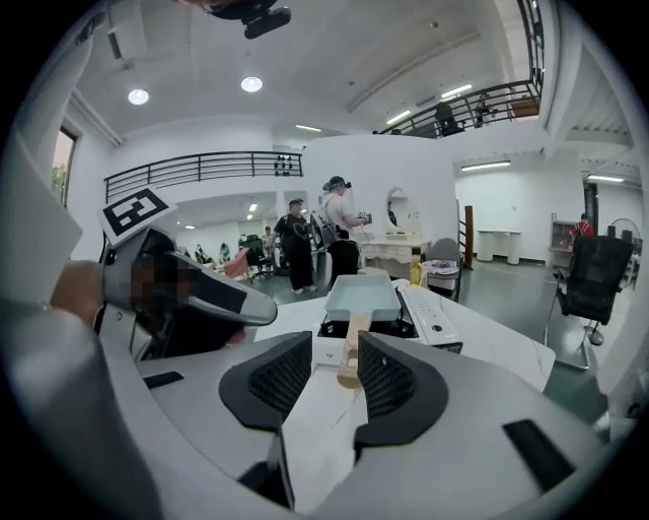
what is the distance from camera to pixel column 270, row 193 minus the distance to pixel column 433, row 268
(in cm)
273
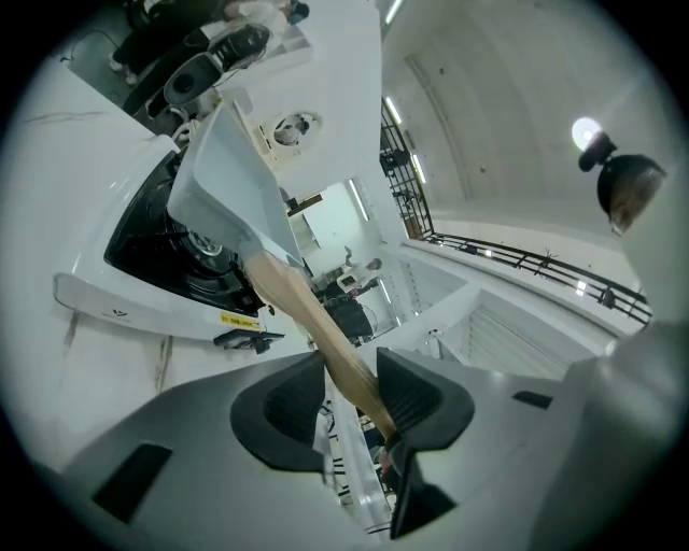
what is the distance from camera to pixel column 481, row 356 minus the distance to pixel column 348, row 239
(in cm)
-237
